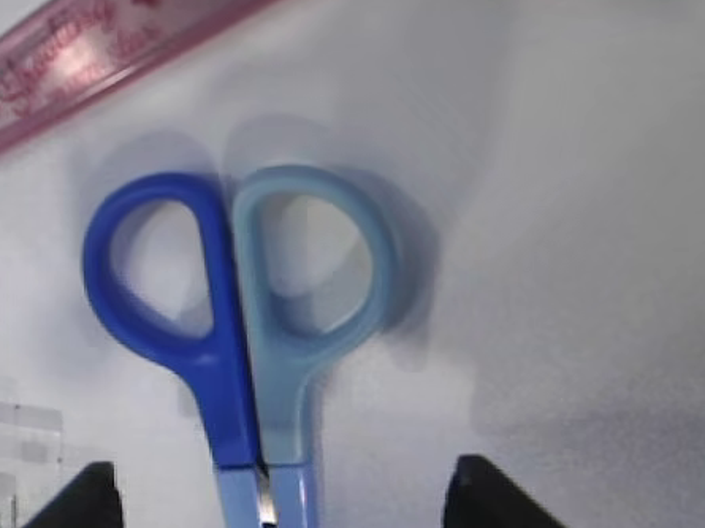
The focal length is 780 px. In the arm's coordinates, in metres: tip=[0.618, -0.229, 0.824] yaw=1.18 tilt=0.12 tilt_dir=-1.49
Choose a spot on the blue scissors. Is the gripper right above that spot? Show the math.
Blue scissors: at (252, 444)
Spot straight below the gripper: (287, 409)
Error right in the picture ≈ -0.006 m
Error up in the picture ≈ -0.008 m
Picture right, in the arm's axes = (cos(yaw), sin(yaw)) = (cos(1.18), sin(1.18)) = (0.381, 0.925)
Picture up, in the arm's axes = (-sin(yaw), cos(yaw)) = (-0.925, 0.381)
Move = error right × picture right + error up × picture up = -0.006 × (0.381, 0.925) + (-0.008) × (-0.925, 0.381) = (0.005, -0.009) m
Target = tip + move = (0.618, -0.229) + (0.005, -0.009) = (0.623, -0.238) m
Length of the move = √(0.005² + (-0.009)²) = 0.010 m
Lined up (within 0.02 m)? 0.010 < 0.02, so yes
